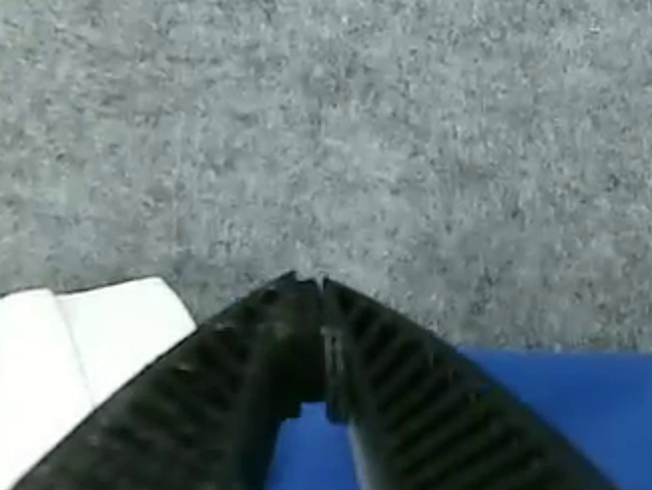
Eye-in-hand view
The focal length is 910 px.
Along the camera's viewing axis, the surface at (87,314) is 0.167 metres out.
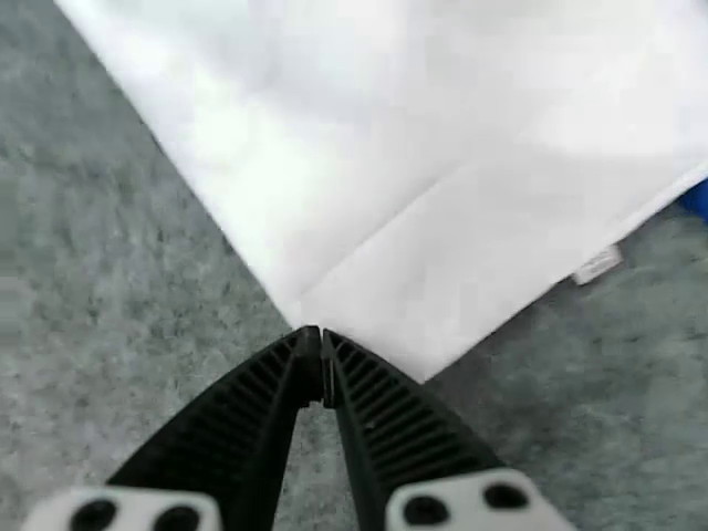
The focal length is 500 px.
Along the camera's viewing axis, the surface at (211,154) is 0.162 metres out.
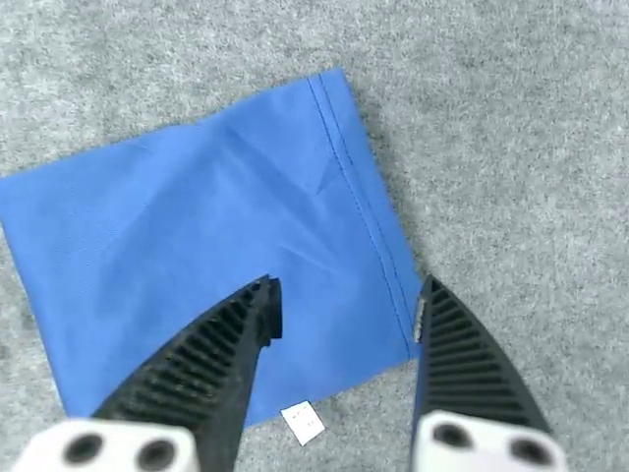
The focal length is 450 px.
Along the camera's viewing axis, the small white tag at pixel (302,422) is 0.220 metres out.
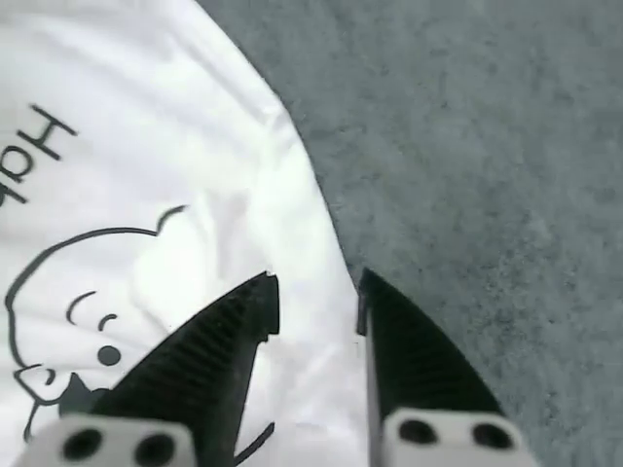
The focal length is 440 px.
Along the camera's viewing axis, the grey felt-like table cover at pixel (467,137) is 0.228 metres out.
